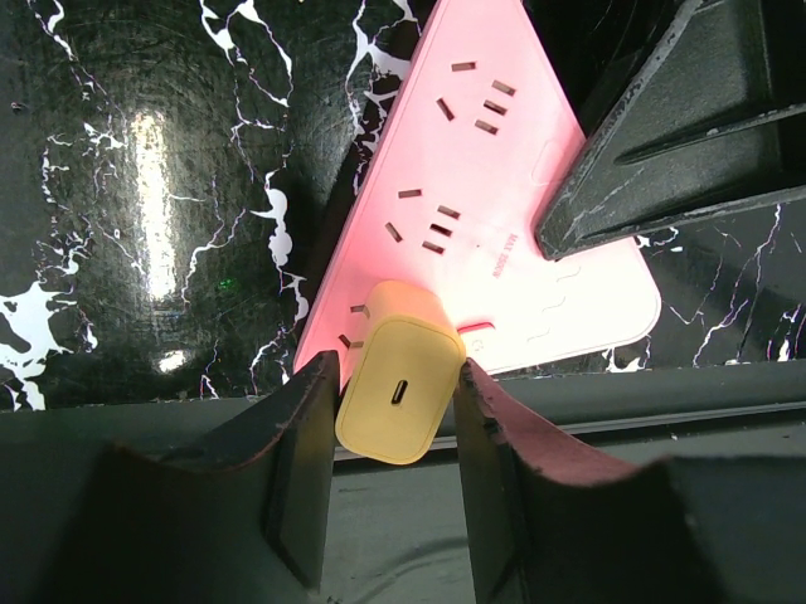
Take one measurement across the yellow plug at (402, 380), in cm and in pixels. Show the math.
Physical size ≈ 5.4 cm
Edges: (382, 461), (425, 291)
Apparent size = sqrt((425 - 382)^2 + (461 - 291)^2) = 175 px
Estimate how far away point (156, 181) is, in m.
0.168
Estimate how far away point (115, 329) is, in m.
0.181
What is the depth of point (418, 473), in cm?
23.7
